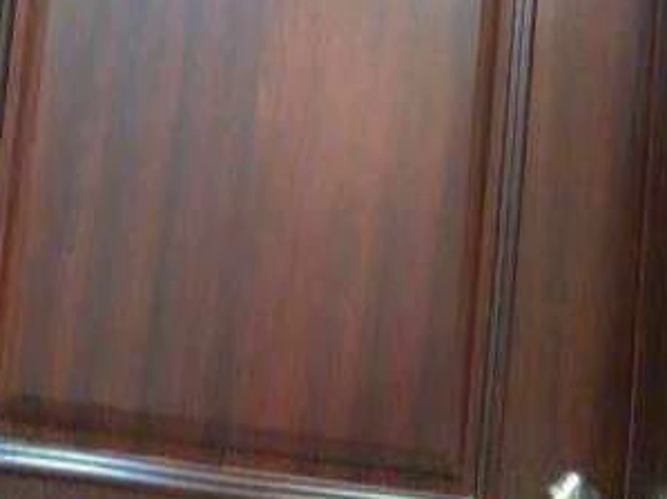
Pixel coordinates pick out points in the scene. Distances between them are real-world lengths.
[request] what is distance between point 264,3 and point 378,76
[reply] 4.0 inches
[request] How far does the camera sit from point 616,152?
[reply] 23.8 inches
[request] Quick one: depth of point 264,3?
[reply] 23.4 inches
